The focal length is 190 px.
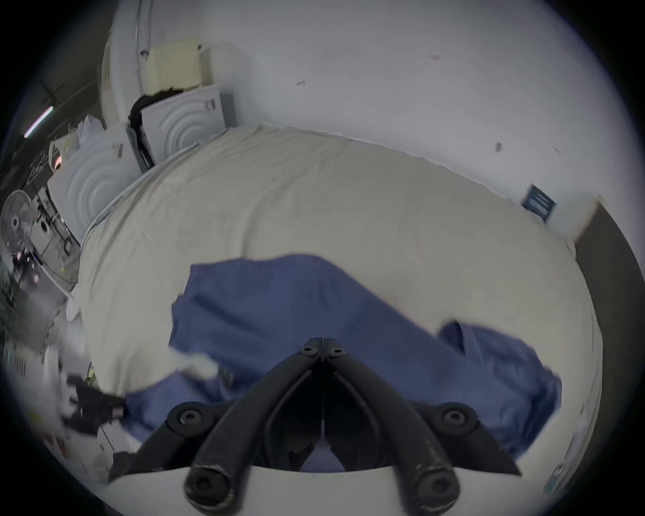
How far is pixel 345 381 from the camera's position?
6.8cm

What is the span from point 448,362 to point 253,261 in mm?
310

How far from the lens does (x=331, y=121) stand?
81.6cm

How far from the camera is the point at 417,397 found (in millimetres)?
164

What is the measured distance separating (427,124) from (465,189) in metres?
0.363

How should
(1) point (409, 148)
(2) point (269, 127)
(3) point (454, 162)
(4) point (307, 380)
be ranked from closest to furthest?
(4) point (307, 380) < (3) point (454, 162) < (1) point (409, 148) < (2) point (269, 127)

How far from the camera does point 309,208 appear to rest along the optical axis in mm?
361

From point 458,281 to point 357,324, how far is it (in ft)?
0.610

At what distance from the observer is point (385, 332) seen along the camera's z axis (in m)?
0.216

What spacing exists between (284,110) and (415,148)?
76.0 centimetres

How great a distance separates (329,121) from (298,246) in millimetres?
861

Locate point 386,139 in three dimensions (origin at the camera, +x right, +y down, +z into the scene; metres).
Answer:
(0.294, -0.551, 0.742)

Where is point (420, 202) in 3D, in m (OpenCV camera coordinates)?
(0.228, -0.130, 0.396)

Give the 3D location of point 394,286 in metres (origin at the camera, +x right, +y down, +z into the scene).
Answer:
(0.102, 0.039, 0.256)

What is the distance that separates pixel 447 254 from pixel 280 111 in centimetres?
116.1

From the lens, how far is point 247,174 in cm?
46.8

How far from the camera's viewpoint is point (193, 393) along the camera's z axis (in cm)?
15.3

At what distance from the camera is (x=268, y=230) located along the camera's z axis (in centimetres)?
32.0

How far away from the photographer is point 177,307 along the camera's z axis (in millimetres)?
227

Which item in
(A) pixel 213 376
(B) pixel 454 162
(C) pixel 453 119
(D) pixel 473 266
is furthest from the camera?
(B) pixel 454 162

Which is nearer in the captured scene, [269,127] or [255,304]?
[255,304]

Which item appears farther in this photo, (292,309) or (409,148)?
(409,148)

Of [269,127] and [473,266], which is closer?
[473,266]
